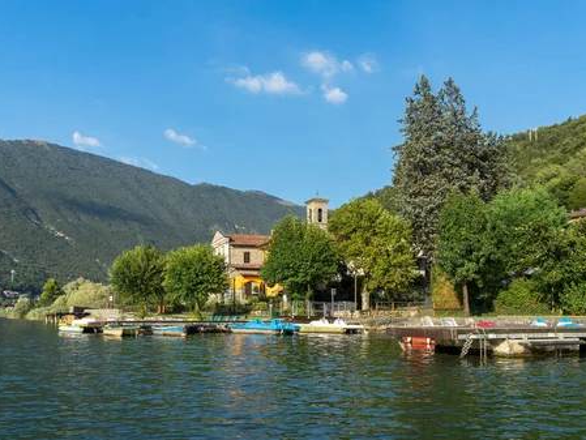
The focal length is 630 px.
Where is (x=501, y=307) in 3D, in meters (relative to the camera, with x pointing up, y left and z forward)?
(-8.61, -20.57, 61.87)

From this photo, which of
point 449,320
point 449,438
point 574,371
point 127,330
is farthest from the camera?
point 127,330

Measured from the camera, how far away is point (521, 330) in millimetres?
40275

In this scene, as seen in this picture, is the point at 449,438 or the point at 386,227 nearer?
the point at 449,438

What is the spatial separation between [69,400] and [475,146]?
56370 millimetres

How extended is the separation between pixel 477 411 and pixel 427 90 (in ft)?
185

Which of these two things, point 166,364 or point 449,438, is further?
point 166,364

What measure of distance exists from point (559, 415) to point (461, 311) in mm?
45508

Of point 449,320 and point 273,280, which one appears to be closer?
point 449,320

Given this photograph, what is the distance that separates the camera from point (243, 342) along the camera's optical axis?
53666 mm

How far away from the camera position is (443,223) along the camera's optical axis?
6274 centimetres

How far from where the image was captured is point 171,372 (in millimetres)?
32351

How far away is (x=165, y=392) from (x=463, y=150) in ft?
175

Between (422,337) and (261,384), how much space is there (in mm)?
19394

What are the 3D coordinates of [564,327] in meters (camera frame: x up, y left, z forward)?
(-7.03, -17.85, 41.23)

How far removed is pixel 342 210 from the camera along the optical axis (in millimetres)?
78725

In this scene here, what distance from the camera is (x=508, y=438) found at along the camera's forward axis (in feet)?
56.2

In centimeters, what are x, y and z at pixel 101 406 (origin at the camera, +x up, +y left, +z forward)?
(-669, 687, 2274)

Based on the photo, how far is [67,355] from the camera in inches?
1732

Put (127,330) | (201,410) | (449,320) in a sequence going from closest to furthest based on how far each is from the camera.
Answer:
(201,410) → (449,320) → (127,330)

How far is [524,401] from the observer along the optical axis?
74.5 feet

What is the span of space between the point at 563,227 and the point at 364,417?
51544mm

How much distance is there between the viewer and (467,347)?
128 feet
